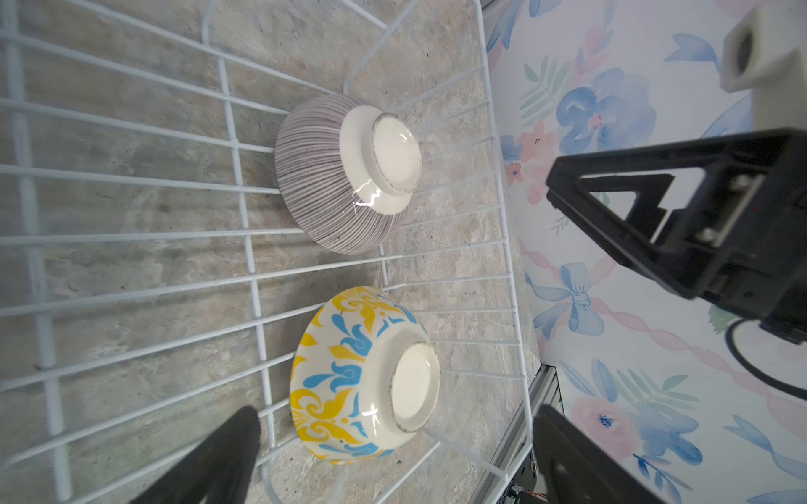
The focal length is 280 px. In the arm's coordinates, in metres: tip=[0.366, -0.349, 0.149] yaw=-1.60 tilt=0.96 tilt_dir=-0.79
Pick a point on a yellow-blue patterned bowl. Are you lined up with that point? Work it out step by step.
Yellow-blue patterned bowl: pixel (365, 368)
Where the gripper would land, going straight down: (265, 373)
Gap right in the picture ≈ 0.041 m
Gap up in the picture ≈ 0.002 m
Picture right, in the arm's axes = (cos(yaw), sin(yaw)) = (cos(-1.60), sin(-1.60)) = (-0.029, -1.000)
Picture up, in the arm's axes = (-sin(yaw), cos(yaw)) = (1.000, -0.029)
Move = gap right × picture right + gap up × picture up = 0.041 × (-0.029, -1.000) + 0.002 × (1.000, -0.029) = (0.001, -0.041) m
New position = tip + move = (0.366, -0.349) + (0.001, -0.041) = (0.367, -0.390) m
Distance to move = √(0.001² + (-0.041)²) = 0.041 m
Lined up (within 0.02 m)? 0.041 ≥ 0.02, so no
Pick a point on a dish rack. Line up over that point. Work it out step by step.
Dish rack: pixel (138, 319)
Where the gripper would land, going straight down: (265, 373)
Gap right in the picture ≈ -0.059 m
Gap up in the picture ≈ 0.031 m
Picture right, in the arm's axes = (cos(yaw), sin(yaw)) = (cos(-1.60), sin(-1.60)) = (-0.029, -1.000)
Picture up, in the arm's axes = (-sin(yaw), cos(yaw)) = (1.000, -0.029)
Move = gap right × picture right + gap up × picture up = -0.059 × (-0.029, -1.000) + 0.031 × (1.000, -0.029) = (0.033, 0.058) m
New position = tip + move = (0.366, -0.349) + (0.033, 0.058) = (0.399, -0.291) m
Distance to move = √(0.033² + 0.058²) = 0.067 m
Lined up before moving (within 0.02 m)? 0.067 ≥ 0.02, so no
